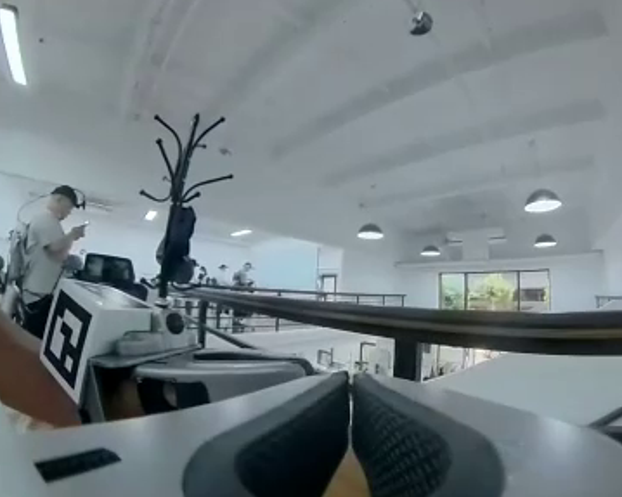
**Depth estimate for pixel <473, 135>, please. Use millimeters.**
4198mm

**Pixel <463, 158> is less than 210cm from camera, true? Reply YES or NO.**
NO

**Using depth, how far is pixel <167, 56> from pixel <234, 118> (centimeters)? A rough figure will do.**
194cm

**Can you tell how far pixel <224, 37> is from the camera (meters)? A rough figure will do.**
3.03m

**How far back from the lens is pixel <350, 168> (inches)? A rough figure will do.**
247in

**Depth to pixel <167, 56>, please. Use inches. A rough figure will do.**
119in

